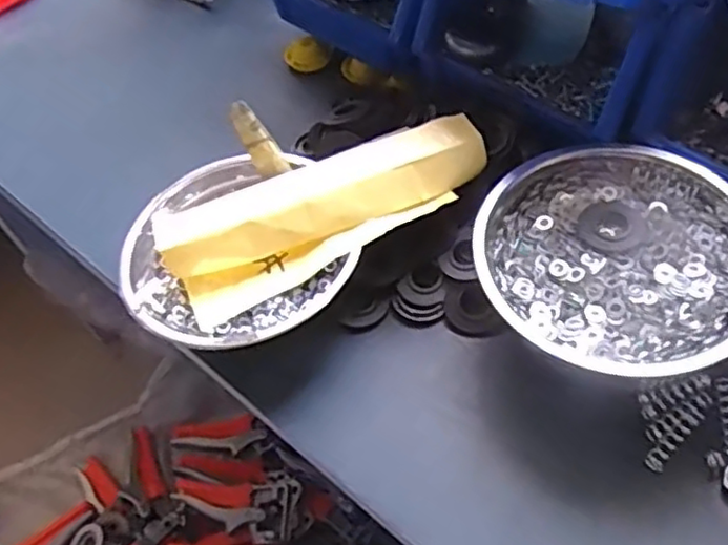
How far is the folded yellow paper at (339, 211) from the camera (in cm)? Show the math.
Edge pixels: (171, 277), (470, 121)
Physical size ≈ 24.2 cm
Size in the image = √((470 - 171)² + (277 - 121)²) = 337 px
Focal length ≈ 700 px
Distance from the camera = focal length × physical size / size in the image = 700 × 24.2 / 337 = 50.3 cm
